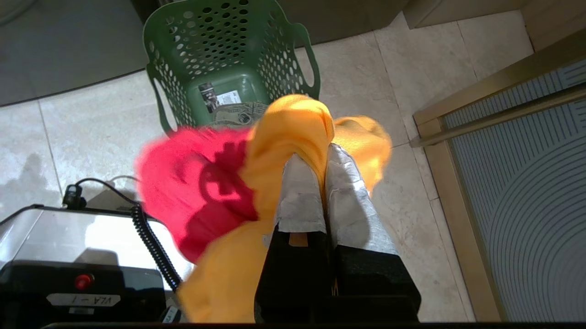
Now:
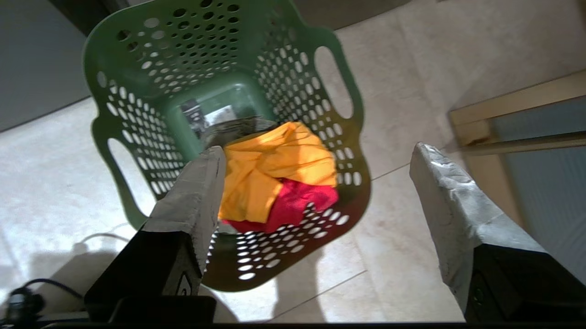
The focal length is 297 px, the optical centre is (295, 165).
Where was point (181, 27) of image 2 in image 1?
[207, 21]
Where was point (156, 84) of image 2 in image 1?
[184, 64]
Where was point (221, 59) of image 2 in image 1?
[233, 52]
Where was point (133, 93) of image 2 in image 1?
[168, 64]
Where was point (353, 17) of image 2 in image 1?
[338, 32]
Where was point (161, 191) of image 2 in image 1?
[180, 125]
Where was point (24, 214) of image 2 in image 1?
[73, 154]
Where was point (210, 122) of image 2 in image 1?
[220, 102]
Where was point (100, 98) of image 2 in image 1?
[150, 56]
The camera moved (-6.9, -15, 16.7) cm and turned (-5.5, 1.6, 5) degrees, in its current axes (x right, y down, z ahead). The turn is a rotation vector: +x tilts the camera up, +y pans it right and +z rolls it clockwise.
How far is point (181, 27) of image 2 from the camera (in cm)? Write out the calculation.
Same point in image 1: (207, 21)
Lens distortion: small
With the camera's turn undone = (207, 21) rotated by (5.5, -1.6, -5) degrees = (179, -8)
Disparity in y = -8 - 27 = -35 px
Pixels from centre = -8 - 165 = -173 px
Depth = (focal length × move down - pixels from centre × move ahead) / disparity = (297 × (-15) - (-173) × 16.7) / (-35) = (-4455 - (-2889.1)) / (-35) = -1565.9 / (-35) = 44.7 cm
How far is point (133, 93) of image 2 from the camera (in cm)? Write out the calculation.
Same point in image 1: (168, 64)
Lens distortion: small
With the camera's turn undone = (168, 64) rotated by (5.5, -1.6, -5) degrees = (143, 42)
Disparity in y = 42 - 93 = -51 px
Pixels from centre = 42 - 165 = -123 px
Depth = (focal length × move down - pixels from centre × move ahead) / disparity = (297 × (-15) - (-123) × 16.7) / (-51) = (-4455 - (-2054.1)) / (-51) = -2400.9 / (-51) = 47.1 cm
